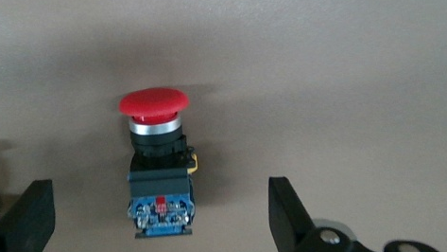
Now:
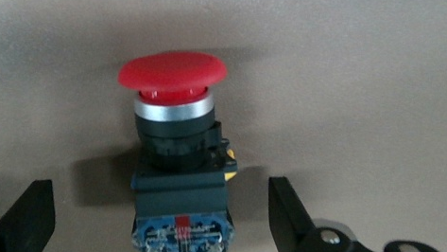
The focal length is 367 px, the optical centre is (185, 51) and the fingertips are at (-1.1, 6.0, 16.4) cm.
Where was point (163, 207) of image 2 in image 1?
[148, 191]
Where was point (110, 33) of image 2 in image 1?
[110, 63]
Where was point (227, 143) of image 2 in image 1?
[191, 149]
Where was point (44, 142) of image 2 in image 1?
[69, 149]
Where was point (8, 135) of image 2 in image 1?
[45, 145]
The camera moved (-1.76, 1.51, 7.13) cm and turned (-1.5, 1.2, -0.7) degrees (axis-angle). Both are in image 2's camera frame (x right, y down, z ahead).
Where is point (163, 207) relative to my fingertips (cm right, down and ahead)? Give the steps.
Same point in image 1: (148, 191)
Lens distortion: small
Corrected for the turn = (148, 191) rotated by (1.5, -1.2, 0.7) degrees = (139, 180)
Shift in y = 180 - 207 = -27 px
Pixels from centre = 180 - 51 = 129 px
Depth = (focal length * move down - pixels from centre * move ahead) / shift = (367 * 1.51 - 129 * 7.13) / (-27) = (554.17 - 919.77) / (-27) = -365.6 / (-27) = 13.5 cm
Right of the camera = (x - centre x) * depth / focal length = (163 - 185) * 13.5 / 367 = -0.8 cm
Down from the camera = (y - centre y) * depth / focal length = (207 - 51) * 13.5 / 367 = 5.7 cm
Offset = (right, down, depth) - fingertips = (-0.8, 5.7, 13.5) - (-1.1, 6.0, 16.4) = (0.3, -0.3, -2.9) cm
Between the fingers? maybe
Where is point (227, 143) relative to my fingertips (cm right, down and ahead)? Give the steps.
Same point in image 1: (191, 149)
Lens distortion: small
Corrected for the turn = (191, 149) rotated by (1.5, -1.2, 0.7) degrees = (182, 139)
Shift in x = 182 - 227 = -45 px
Pixels from centre = 182 - 185 = -3 px
Depth = (focal length * move right - pixels from centre * move ahead) / shift = (367 * (-1.76) - (-3) * 7.13) / (-45) = (-645.92 - (-21.39)) / (-45) = -624.53 / (-45) = 13.9 cm
Right of the camera = (x - centre x) * depth / focal length = (227 - 185) * 13.9 / 367 = 1.6 cm
Down from the camera = (y - centre y) * depth / focal length = (143 - 51) * 13.9 / 367 = 3.5 cm
Offset = (right, down, depth) - fingertips = (1.6, 3.5, 13.9) - (-1.1, 6.0, 16.4) = (2.7, -2.5, -2.5) cm
Between the fingers? no
